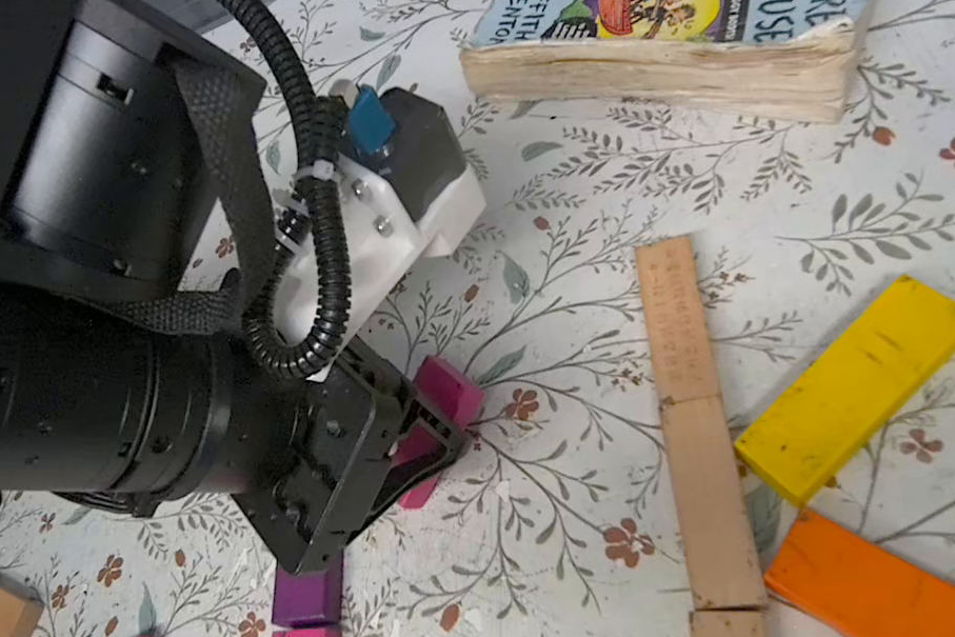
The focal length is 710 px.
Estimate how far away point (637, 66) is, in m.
0.353
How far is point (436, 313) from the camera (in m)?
0.379
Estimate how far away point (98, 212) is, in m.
0.156
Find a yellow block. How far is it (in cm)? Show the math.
Location: (854, 384)
Endpoints: (765, 480), (945, 296)
Apparent size = √((945 − 765)² + (480 − 296)²) = 257 px
Physical size ≈ 9.3 cm
Distance = focal length × physical size / apparent size = 710 × 9.3 / 257 = 25.7 cm
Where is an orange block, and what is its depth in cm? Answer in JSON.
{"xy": [940, 635], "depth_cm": 22.1}
